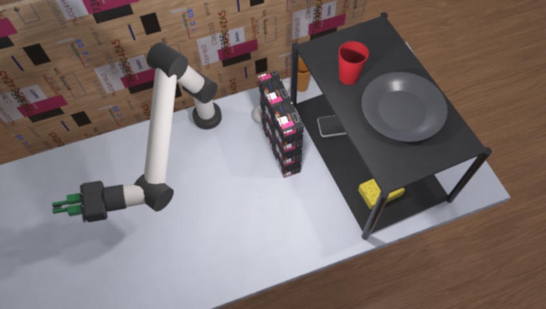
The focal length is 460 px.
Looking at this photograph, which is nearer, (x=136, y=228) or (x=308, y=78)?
(x=136, y=228)

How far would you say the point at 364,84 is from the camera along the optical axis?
123.4 centimetres

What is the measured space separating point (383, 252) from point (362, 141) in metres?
1.13

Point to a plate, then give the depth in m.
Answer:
(404, 106), 1.192 m

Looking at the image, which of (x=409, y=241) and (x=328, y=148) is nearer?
(x=328, y=148)

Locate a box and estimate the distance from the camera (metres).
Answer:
(281,123), 1.215 metres

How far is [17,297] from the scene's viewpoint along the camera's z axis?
1.28 metres

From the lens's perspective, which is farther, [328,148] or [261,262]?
[328,148]

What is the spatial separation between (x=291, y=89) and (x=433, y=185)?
52.5 centimetres

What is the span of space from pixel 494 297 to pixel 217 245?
137.1 cm

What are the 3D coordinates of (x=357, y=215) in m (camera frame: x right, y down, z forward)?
(0.247, 0.179, 1.360)

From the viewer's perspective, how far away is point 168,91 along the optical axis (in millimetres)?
1180

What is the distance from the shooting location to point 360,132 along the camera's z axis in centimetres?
116.1

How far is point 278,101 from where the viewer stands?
4.100ft

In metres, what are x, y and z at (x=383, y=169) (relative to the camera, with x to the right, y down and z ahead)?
(0.264, 0.036, 1.110)

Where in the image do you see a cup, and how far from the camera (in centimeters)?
(351, 55), 121.6 centimeters

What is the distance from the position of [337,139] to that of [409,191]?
27.5cm

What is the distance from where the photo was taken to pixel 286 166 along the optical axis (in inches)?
53.99

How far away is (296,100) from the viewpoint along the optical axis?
5.004ft

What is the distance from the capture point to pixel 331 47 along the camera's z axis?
1.30 meters
